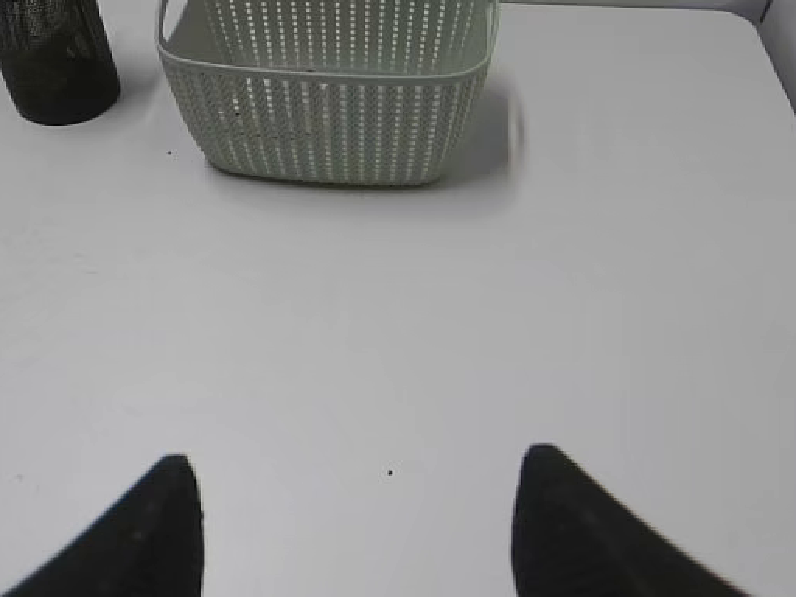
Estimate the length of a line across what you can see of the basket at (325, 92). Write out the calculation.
Physical size ≈ 18.3 cm
Edges: (174, 93), (478, 93)
Size in pixels = 478 - 174 = 304 px
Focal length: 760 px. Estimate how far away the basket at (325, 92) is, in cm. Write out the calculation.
Depth = focal length × physical size / size in pixels = 760 × 18.3 / 304 = 45.8 cm
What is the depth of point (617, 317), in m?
0.436
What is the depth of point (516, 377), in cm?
41.0
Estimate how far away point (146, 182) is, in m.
0.514
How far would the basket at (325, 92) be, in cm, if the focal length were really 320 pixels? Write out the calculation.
Depth = focal length × physical size / size in pixels = 320 × 18.3 / 304 = 19.3 cm
